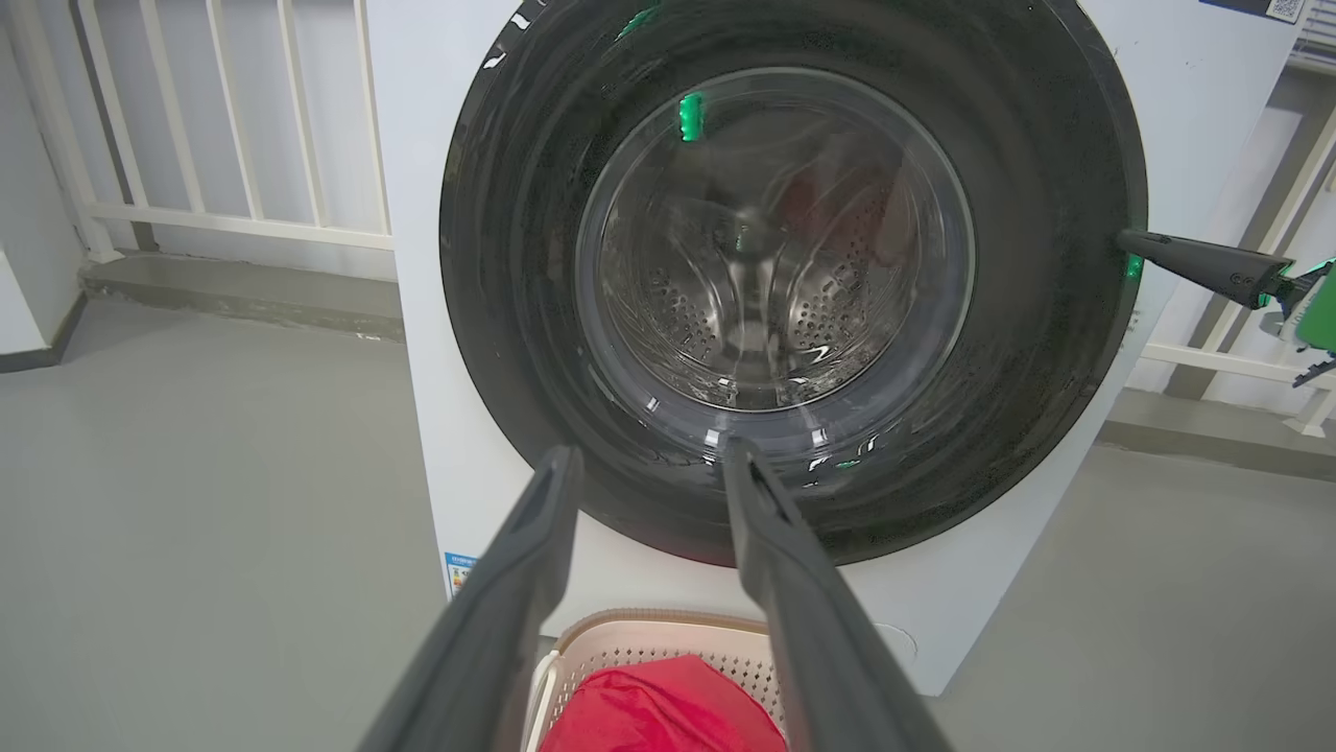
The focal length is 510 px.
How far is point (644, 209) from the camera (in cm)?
38.2
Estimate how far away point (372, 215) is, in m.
1.22
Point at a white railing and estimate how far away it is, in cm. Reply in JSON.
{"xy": [232, 104], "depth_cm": 108.1}
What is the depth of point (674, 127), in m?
0.34
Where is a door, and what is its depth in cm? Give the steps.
Location: (501, 260)
Edges: (444, 283), (1137, 283)
Apparent span = 1137 - 444 = 693 px
Physical span ≈ 45.7 cm
Distance from the camera = focal length · physical span / apparent span = 510 · 45.7 / 693 = 33.6 cm
